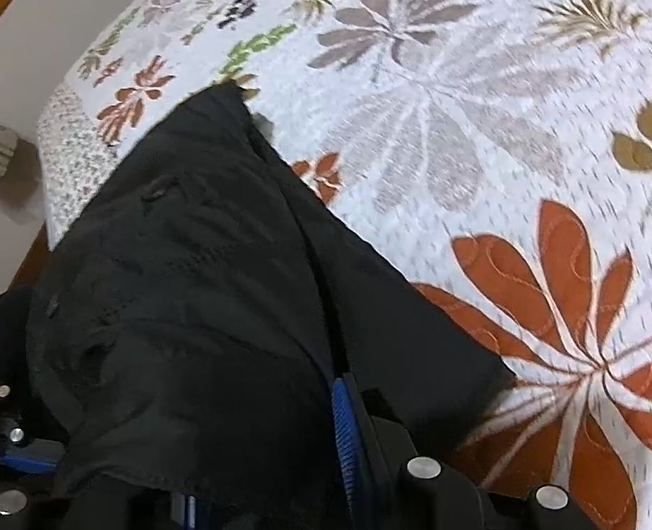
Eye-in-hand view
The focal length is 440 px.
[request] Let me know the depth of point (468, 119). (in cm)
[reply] 24.2
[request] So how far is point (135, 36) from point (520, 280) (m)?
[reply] 0.853
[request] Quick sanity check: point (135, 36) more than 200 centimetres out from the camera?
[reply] No.
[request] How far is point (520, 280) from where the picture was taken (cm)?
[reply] 18.2
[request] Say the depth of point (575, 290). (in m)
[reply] 0.166
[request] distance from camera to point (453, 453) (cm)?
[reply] 16.7
